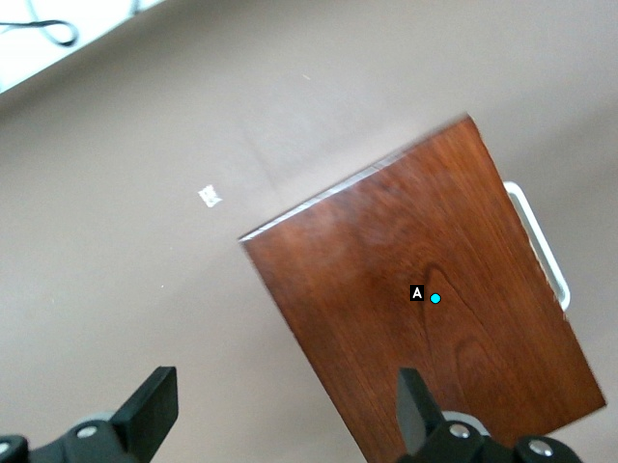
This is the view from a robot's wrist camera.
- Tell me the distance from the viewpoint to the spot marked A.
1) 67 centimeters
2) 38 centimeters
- 2) 38 centimeters
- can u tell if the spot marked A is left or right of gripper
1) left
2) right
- 2) right
